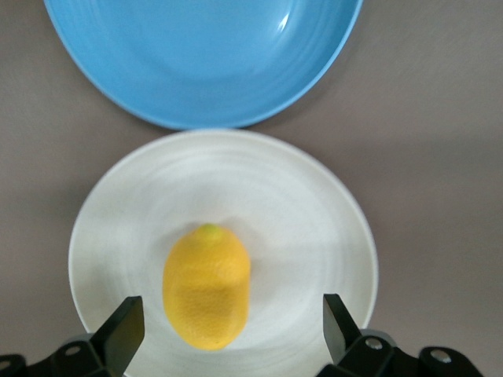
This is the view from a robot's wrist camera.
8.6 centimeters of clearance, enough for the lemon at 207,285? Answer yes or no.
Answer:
yes
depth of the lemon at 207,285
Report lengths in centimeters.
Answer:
19.1
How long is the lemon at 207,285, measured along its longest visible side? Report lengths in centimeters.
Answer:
8.1
